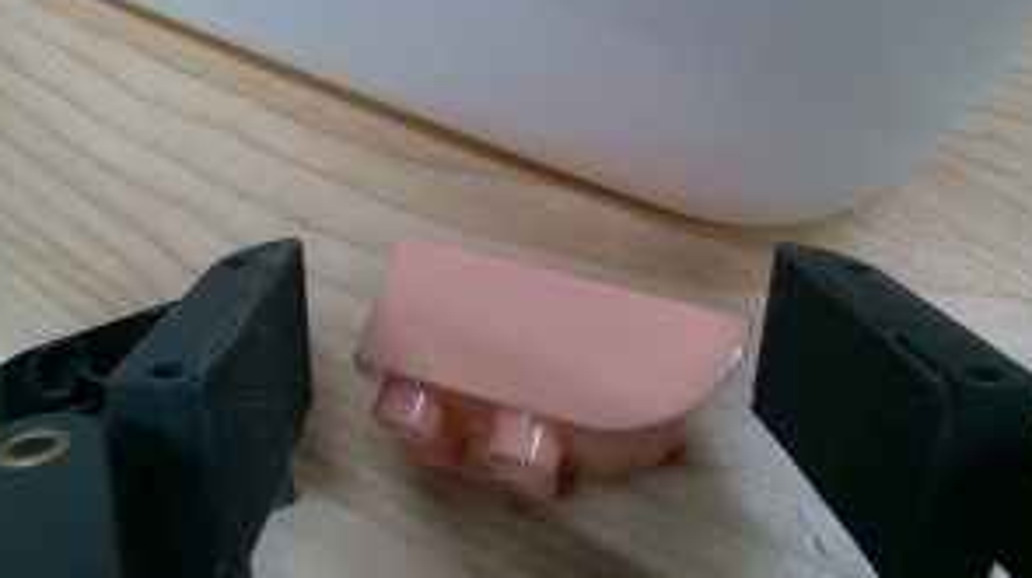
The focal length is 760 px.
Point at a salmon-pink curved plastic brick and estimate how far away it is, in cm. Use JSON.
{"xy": [543, 369], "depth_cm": 8.3}
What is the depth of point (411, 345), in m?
0.086
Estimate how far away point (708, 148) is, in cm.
11.0
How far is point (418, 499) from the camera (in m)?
0.120
